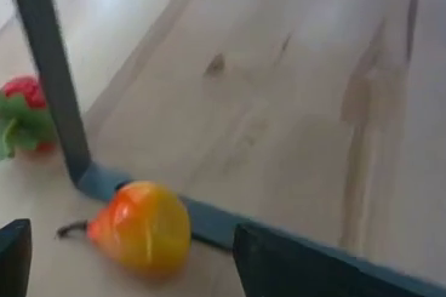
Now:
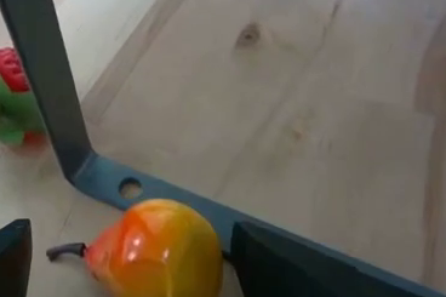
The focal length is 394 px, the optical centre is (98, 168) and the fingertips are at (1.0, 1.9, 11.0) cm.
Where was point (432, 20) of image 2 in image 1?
[357, 52]
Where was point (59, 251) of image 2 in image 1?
[68, 228]
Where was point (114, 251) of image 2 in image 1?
[108, 221]
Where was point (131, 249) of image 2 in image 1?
[120, 217]
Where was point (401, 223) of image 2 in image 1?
[326, 206]
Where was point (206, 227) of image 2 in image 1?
[176, 200]
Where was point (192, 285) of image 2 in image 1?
[165, 240]
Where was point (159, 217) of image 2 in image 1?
[140, 193]
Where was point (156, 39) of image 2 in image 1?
[142, 69]
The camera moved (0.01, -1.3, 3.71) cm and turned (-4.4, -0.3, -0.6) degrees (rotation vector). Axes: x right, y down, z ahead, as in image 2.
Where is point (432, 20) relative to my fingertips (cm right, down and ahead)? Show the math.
Same point in image 1: (357, 52)
Lens distortion: small
Corrected for the turn = (357, 52) rotated by (4.4, 0.3, 0.6) degrees = (368, 21)
Shift in x = 368 − 432 = -64 px
Pixels from centre = 368 − 98 = 270 px
Depth = (focal length × move right − pixels from centre × move ahead) ÷ shift = (394 × 0.01 − 270 × 3.71) ÷ (-64) = (3.94 − 1001.7) ÷ (-64) = -997.76 ÷ (-64) = 15.6 cm
Right of the camera ≈ 13.4 cm
Down from the camera ≈ -6.0 cm
Offset = (right, down, depth) − fingertips = (13.4, -6.0, 15.6) − (1.0, 1.9, 11.0) = (12.4, -7.9, 4.6) cm
Between the fingers? no
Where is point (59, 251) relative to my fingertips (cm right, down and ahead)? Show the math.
Same point in image 1: (68, 228)
Lens distortion: small
Corrected for the turn = (68, 228) rotated by (4.4, 0.3, 0.6) degrees = (70, 197)
Shift in y = 197 − 251 = -54 px
Pixels from centre = 197 − 168 = 29 px
Depth = (focal length × move down − pixels from centre × move ahead) ÷ shift = (394 × (-1.3) − 29 × 3.71) ÷ (-54) = (-512.2 − 107.59) ÷ (-54) = -619.79 ÷ (-54) = 11.5 cm
Right of the camera = (x − centre x) × depth ÷ focal length = (59 − 98) × 11.5 ÷ 394 = -1.1 cm
Down from the camera = (y − centre y) × depth ÷ focal length = (251 − 168) × 11.5 ÷ 394 = 2.4 cm
Offset = (right, down, depth) − fingertips = (-1.1, 2.4, 11.5) − (1.0, 1.9, 11.0) = (-2.1, 0.5, 0.5) cm
Between the fingers? maybe
